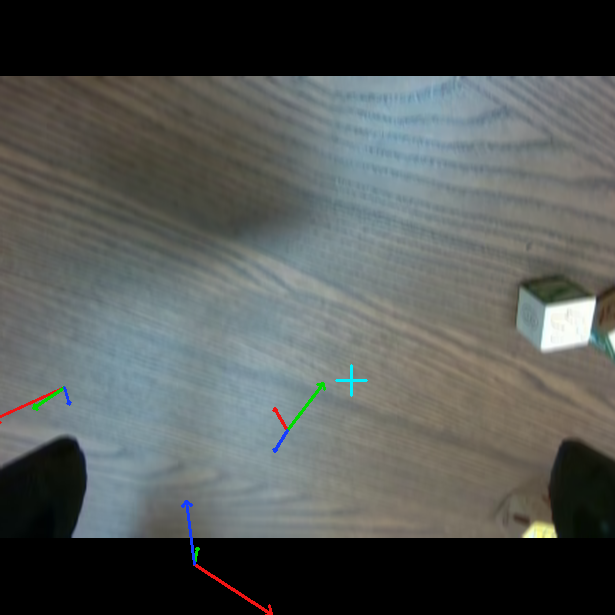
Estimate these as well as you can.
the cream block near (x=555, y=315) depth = 9.7 inches
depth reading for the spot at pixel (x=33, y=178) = 8.4 inches
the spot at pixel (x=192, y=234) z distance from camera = 9.2 inches
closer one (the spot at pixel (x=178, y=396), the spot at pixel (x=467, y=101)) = the spot at pixel (x=467, y=101)
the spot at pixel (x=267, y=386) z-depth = 11.2 inches
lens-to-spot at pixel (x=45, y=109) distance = 7.9 inches
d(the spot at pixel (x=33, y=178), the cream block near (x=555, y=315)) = 11.0 inches
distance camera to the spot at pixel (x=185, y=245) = 9.3 inches
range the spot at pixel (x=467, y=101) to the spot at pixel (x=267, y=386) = 7.7 inches
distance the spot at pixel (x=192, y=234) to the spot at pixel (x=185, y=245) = 0.3 inches
